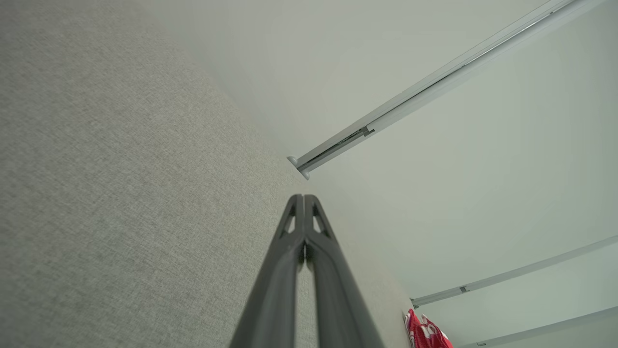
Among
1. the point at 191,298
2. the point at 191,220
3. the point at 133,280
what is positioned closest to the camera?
the point at 133,280

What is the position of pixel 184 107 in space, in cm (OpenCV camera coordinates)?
(-14.7, -9.1, 27.8)

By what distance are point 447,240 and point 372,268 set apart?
2.164 ft

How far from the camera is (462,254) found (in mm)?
1064

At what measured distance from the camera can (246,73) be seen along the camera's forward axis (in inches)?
26.59

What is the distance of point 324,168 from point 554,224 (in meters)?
0.970

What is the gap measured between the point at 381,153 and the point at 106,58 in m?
0.727

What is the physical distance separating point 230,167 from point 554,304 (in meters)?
1.739

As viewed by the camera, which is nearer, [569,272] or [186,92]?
[186,92]

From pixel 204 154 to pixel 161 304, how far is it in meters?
0.155

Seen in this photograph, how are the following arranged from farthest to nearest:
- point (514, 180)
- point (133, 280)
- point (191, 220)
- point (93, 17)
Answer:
1. point (514, 180)
2. point (93, 17)
3. point (191, 220)
4. point (133, 280)

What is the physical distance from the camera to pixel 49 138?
151 millimetres

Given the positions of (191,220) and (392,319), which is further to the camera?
(392,319)

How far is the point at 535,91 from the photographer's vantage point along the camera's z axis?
646 millimetres

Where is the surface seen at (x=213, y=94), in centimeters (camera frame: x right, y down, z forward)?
(-14.3, -13.3, 35.4)

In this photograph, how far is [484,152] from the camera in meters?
0.767

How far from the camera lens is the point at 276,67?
26.05 inches

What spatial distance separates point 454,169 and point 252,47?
29.47 inches

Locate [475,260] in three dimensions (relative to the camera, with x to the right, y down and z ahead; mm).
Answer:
(773, 354, 1081)

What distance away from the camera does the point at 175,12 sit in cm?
59.2

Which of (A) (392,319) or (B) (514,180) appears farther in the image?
(B) (514,180)

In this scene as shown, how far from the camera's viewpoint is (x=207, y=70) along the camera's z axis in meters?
0.674

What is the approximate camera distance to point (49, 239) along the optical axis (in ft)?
0.420
